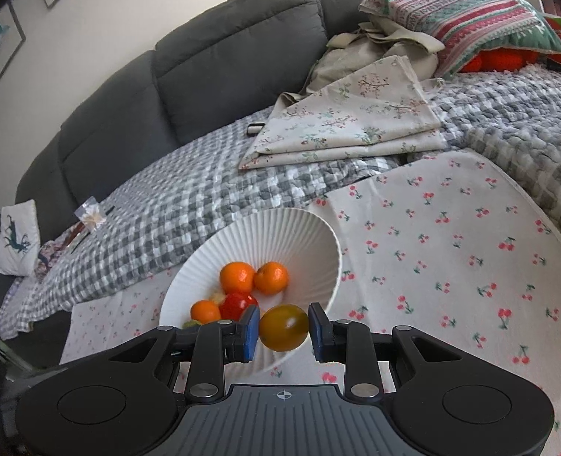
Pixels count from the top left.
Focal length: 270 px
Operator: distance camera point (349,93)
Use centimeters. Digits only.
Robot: 44.8
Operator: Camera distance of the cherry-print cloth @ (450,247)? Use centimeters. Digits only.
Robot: 22.3
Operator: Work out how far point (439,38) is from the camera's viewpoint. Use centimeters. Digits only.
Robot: 34.2
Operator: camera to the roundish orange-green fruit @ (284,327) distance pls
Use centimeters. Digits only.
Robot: 12.4
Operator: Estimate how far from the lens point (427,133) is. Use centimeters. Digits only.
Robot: 31.9
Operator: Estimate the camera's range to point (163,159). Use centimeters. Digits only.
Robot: 80.9
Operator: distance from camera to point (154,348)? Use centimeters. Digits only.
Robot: 7.3
